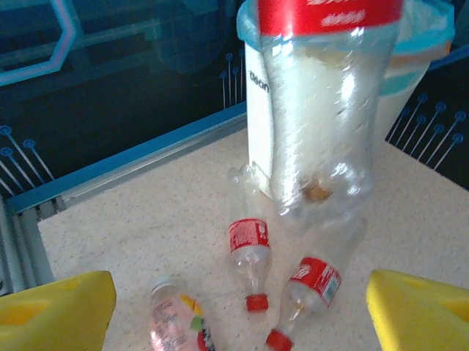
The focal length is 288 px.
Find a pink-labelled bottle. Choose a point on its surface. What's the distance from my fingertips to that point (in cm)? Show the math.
Where the fingertips would meet: pixel (239, 284), depth ≈ 9.3 cm
Pink-labelled bottle: pixel (176, 319), depth ≈ 33.7 cm
Forward = object depth - fingertip depth = 33.7 - 9.3 = 24.4 cm
Right of the fingertips ≈ -7.1 cm
Down from the fingertips ≈ 13.2 cm
Distance = √(forward² + right² + down²) = √(24.4² + (-7.1)² + 13.2²) = 28.6 cm
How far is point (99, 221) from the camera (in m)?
0.507
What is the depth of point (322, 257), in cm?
45.8
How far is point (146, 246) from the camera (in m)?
0.475
